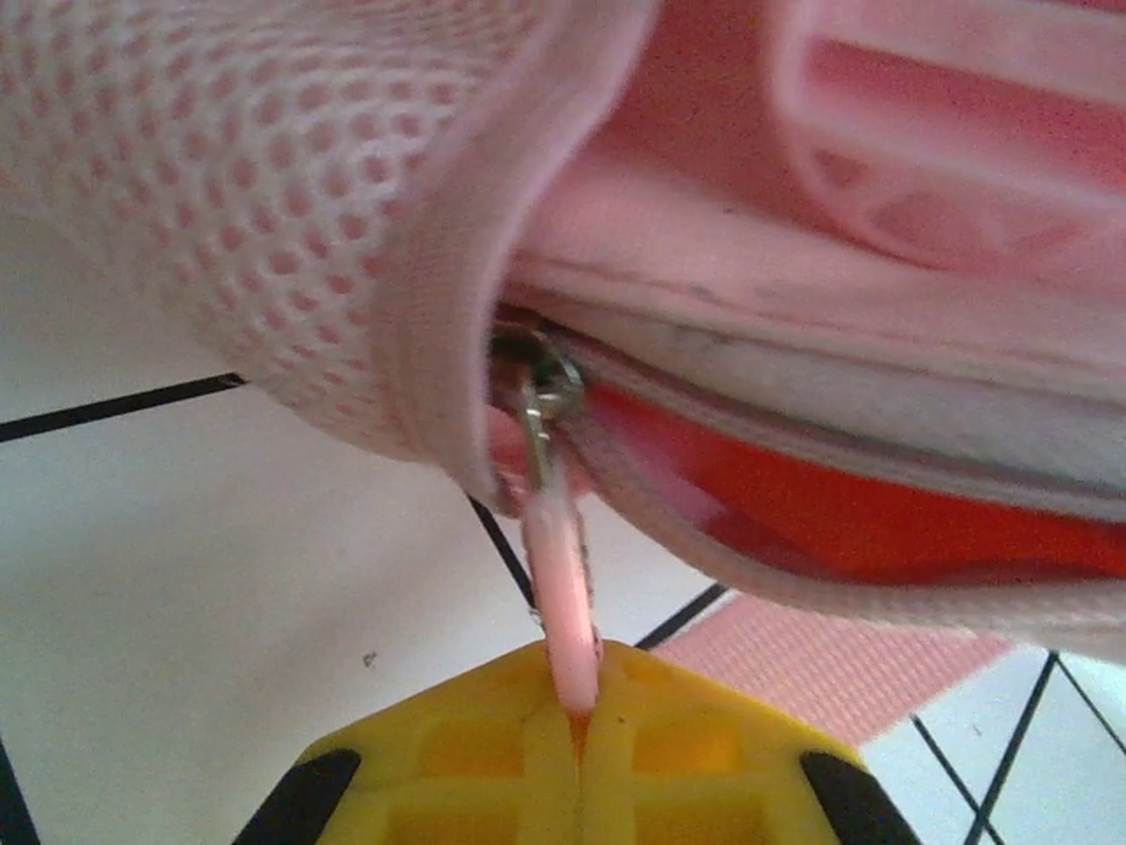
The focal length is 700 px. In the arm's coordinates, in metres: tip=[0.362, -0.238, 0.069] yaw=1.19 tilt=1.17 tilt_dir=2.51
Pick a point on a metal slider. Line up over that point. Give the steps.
Metal slider: pixel (548, 389)
Spot straight below the gripper: (570, 679)
Error right in the picture ≈ -0.024 m
Error up in the picture ≈ 0.014 m
Picture right, in the arm's axes = (cos(yaw), sin(yaw)) = (cos(1.19), sin(1.19)) = (0.372, 0.928)
Picture up, in the arm's axes = (-sin(yaw), cos(yaw)) = (-0.928, 0.372)
Move = error right × picture right + error up × picture up = -0.024 × (0.372, 0.928) + 0.014 × (-0.928, 0.372) = (-0.022, -0.017) m
New position = tip + move = (0.362, -0.238) + (-0.022, -0.017) = (0.340, -0.255) m
Distance to move = √((-0.022)² + (-0.017)²) = 0.028 m
Lined up before moving (within 0.02 m)? 0.028 ≥ 0.02, so no
